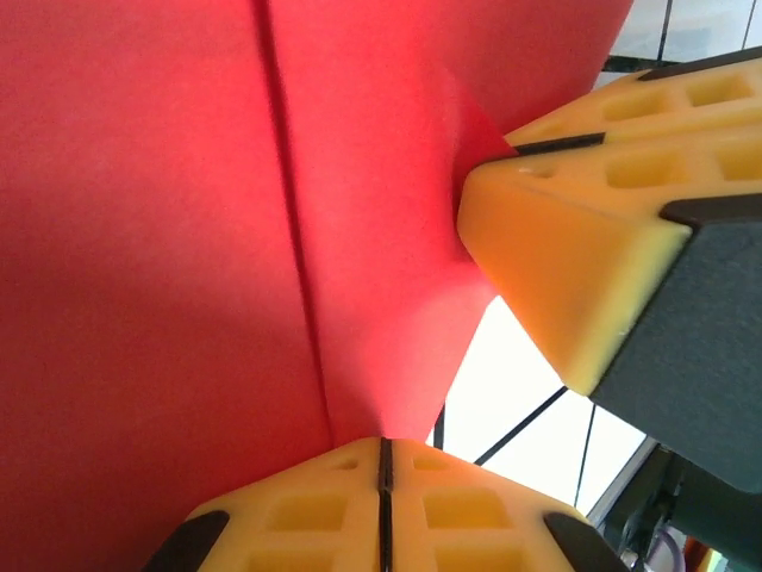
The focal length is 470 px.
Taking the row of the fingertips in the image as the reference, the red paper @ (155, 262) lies above it.
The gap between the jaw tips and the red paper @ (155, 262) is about 6.1 centimeters.
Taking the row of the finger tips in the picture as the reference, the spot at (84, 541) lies below it.
